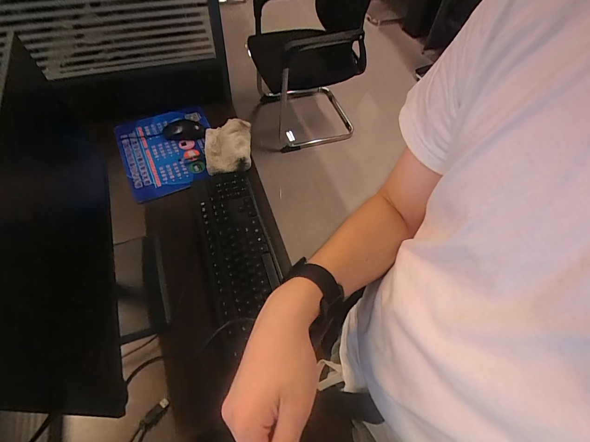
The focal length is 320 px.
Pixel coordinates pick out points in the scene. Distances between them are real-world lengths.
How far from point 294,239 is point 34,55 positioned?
120.1cm

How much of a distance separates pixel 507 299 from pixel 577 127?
0.11 meters

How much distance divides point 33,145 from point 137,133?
284mm

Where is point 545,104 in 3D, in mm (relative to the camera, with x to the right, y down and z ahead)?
(146, -68, 187)

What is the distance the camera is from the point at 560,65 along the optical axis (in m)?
0.18

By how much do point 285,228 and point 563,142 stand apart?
4.917ft

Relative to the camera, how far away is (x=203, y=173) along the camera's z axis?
0.82 meters

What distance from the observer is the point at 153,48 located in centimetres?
76.3

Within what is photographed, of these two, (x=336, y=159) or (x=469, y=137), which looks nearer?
(x=469, y=137)

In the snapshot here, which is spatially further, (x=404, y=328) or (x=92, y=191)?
(x=92, y=191)

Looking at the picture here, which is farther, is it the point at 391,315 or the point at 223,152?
the point at 223,152

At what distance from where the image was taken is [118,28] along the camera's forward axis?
0.70 metres

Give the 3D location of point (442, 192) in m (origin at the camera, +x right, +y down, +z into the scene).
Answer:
(0.121, -0.023, 0.262)

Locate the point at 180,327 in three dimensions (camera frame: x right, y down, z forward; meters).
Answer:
(-0.220, 0.203, 0.611)

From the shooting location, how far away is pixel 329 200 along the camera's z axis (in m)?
1.82

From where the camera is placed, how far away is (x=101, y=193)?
0.68m

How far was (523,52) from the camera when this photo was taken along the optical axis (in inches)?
8.23

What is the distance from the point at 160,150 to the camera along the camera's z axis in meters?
0.85

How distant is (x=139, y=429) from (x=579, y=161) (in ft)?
2.08

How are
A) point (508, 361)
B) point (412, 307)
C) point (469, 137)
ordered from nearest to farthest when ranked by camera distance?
point (508, 361)
point (469, 137)
point (412, 307)

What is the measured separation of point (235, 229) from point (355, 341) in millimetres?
401

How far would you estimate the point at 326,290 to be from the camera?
0.32 m

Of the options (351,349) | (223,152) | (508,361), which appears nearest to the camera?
(508,361)
